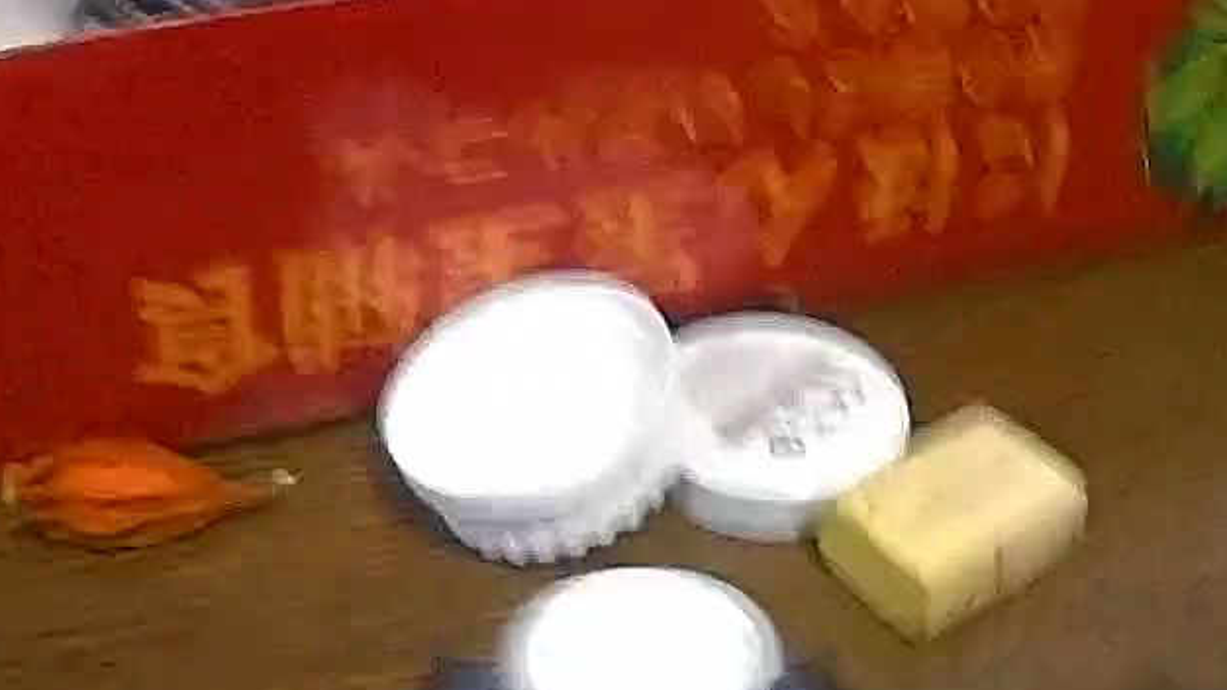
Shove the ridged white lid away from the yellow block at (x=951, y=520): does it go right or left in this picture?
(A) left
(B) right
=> A
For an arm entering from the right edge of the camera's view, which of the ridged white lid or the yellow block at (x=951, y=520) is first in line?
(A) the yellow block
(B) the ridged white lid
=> A
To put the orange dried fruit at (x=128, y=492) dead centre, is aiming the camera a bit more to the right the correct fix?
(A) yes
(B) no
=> B
